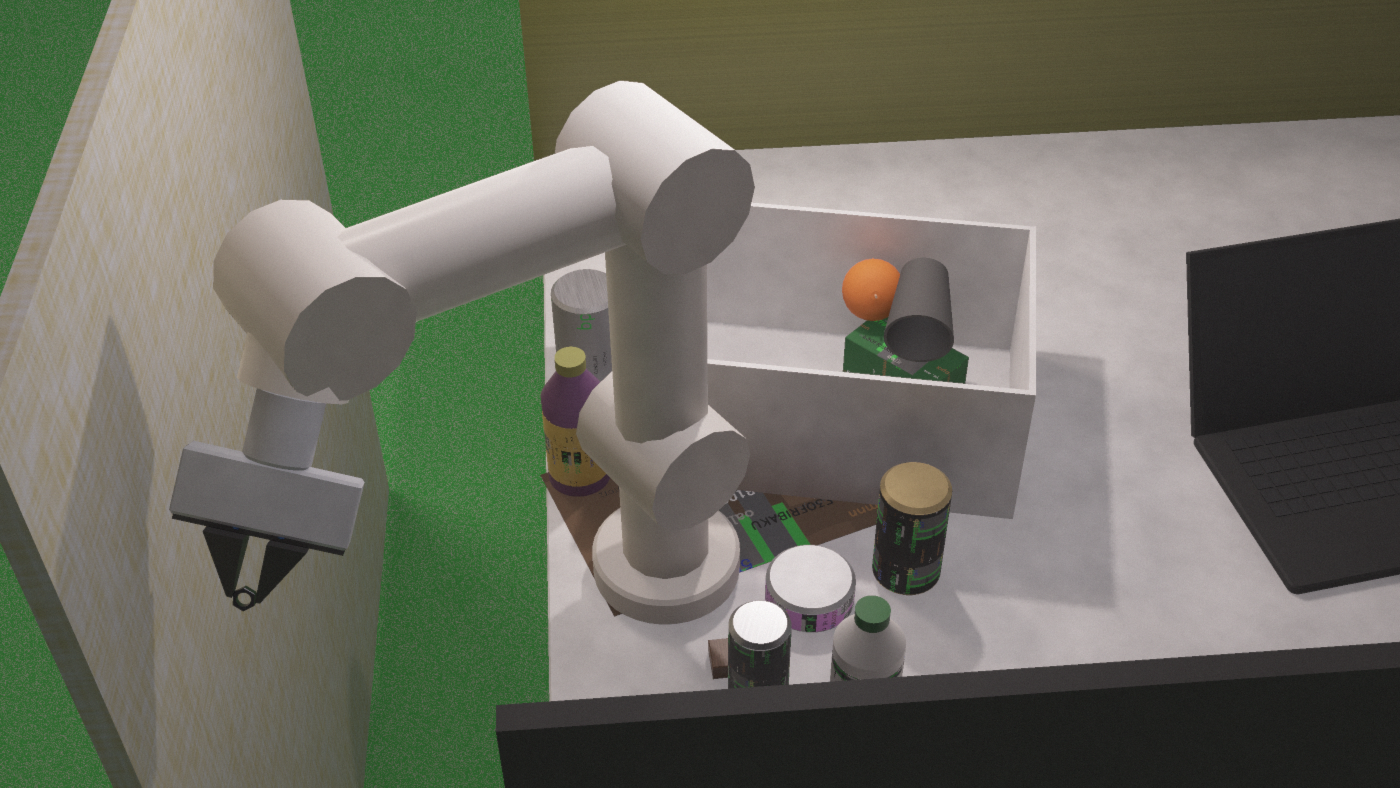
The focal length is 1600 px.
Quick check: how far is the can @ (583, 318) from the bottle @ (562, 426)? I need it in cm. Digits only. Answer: 16
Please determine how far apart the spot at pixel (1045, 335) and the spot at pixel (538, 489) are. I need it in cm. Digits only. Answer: 95
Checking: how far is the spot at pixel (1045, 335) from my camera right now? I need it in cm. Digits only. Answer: 180
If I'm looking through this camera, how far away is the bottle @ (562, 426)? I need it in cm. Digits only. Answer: 156
